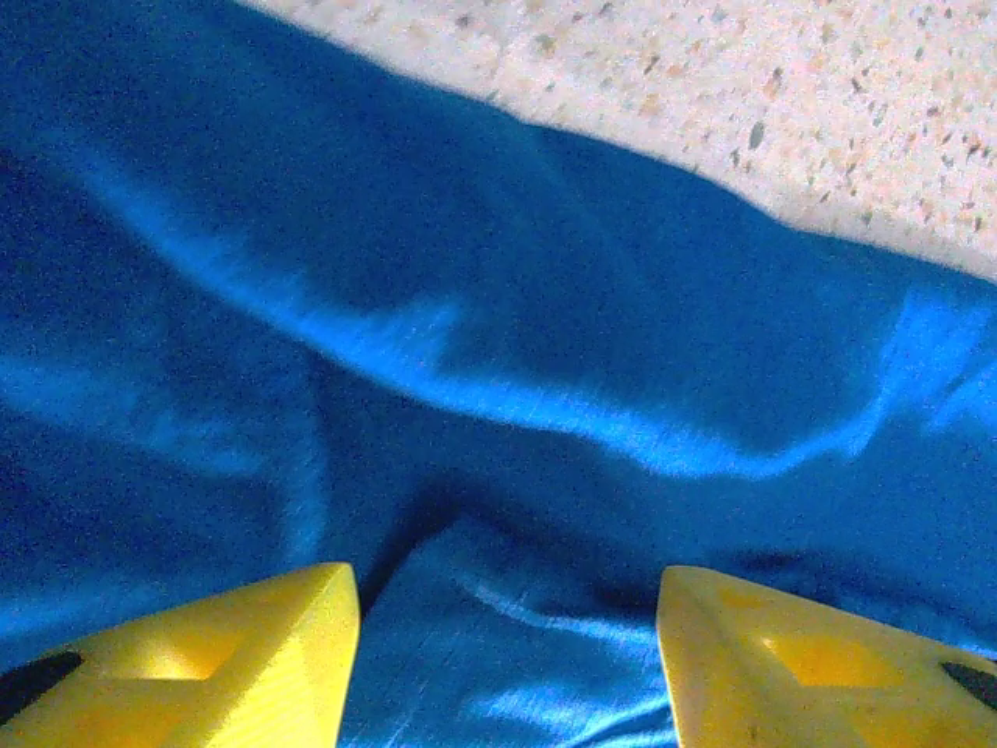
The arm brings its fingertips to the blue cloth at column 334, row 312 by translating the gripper 23 mm to the left, 43 mm up and 8 mm forward.
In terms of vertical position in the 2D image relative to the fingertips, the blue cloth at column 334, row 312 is further up.
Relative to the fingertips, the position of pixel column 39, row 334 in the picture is higher.
